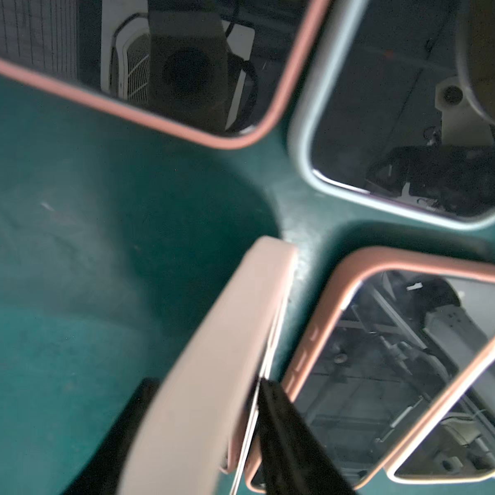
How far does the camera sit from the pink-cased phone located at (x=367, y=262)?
Approximately 9.3 cm.
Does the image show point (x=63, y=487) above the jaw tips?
No.
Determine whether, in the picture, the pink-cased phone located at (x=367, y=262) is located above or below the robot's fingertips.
Above.
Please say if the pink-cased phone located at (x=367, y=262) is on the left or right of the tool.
Right.
